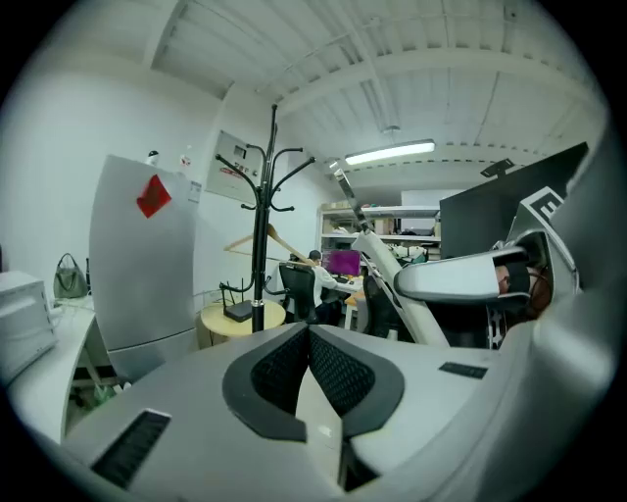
**Question:** What's the range from the camera to the coat rack @ [260, 225]?
A) 89.3 centimetres
B) 32.6 centimetres
C) 54.0 centimetres
D) 19.7 centimetres
**Answer:** C

**Question:** The spot at pixel [363, 116] — depth?
A) 374.4 centimetres
B) 152.5 centimetres
C) 238.9 centimetres
D) 97.3 centimetres
**Answer:** B

**Question:** Work out how far the spot at pixel [374, 288] is from the camera's viewpoint.
A) 22.1 centimetres
B) 10.4 centimetres
C) 47.2 centimetres
D) 100.8 centimetres
**Answer:** D

**Question:** Quick one: the spot at pixel [263, 248] or the spot at pixel [210, 200], which is farther out from the camera?
A) the spot at pixel [263, 248]
B) the spot at pixel [210, 200]
**Answer:** B

